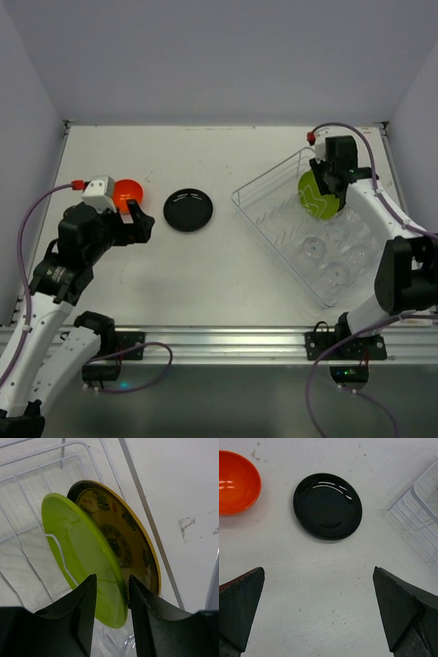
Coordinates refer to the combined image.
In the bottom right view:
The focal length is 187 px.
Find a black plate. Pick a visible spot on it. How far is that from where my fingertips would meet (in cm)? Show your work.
Where the fingertips would meet: pixel (316, 578), depth ≈ 14.8 cm
Black plate: pixel (327, 506), depth ≈ 39.7 cm
Forward = object depth - fingertip depth = 39.7 - 14.8 = 24.9 cm
Right of the fingertips ≈ 0.9 cm
Down from the fingertips ≈ -11.4 cm
Straight-line distance = √(forward² + right² + down²) = √(24.9² + 0.9² + (-11.4)²) = 27.4 cm
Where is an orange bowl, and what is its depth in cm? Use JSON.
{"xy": [222, 482], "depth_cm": 32.1}
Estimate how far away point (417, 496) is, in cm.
33.6
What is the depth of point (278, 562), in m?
0.346
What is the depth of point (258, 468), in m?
0.377
